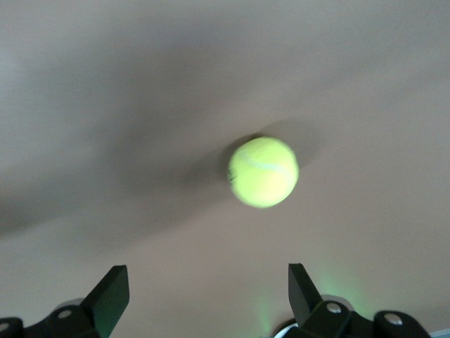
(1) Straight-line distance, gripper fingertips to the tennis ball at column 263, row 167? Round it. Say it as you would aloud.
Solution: twelve centimetres
